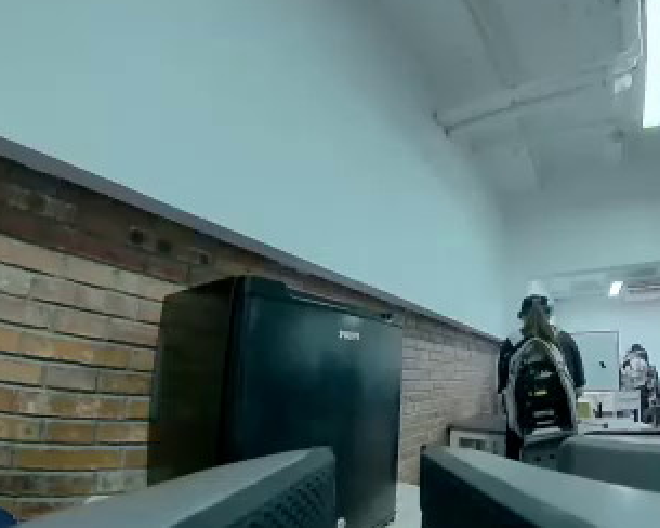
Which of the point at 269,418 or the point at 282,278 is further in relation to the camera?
the point at 282,278

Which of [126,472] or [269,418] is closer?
[269,418]

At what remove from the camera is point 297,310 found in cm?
51.7

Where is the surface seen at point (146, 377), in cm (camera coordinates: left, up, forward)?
(46.0, -27.4, 74.2)

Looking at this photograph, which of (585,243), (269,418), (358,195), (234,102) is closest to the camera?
(269,418)

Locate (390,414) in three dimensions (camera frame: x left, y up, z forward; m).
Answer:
(-0.125, -0.325, 0.652)

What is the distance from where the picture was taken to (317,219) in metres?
1.10

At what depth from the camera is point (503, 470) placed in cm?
7.8

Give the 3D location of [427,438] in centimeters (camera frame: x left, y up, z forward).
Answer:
(-54.0, -100.1, 166.4)

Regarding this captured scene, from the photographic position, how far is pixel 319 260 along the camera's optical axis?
1.08 meters

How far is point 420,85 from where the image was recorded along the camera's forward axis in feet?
6.52

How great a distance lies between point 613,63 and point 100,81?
235.9 centimetres

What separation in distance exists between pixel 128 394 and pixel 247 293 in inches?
19.97

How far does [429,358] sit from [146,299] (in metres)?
1.54

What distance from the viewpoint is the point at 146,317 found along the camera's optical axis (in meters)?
0.77

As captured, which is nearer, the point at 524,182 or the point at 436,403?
the point at 436,403

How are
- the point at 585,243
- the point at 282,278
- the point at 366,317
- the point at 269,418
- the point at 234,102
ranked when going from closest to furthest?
the point at 269,418 < the point at 366,317 < the point at 234,102 < the point at 282,278 < the point at 585,243

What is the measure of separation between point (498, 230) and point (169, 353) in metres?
3.17

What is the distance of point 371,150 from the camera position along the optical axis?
141.8 cm

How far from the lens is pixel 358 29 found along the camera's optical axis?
4.859ft

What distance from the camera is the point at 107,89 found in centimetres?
63.4

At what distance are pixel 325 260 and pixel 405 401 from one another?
0.94 m

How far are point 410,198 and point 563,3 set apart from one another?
168.2cm
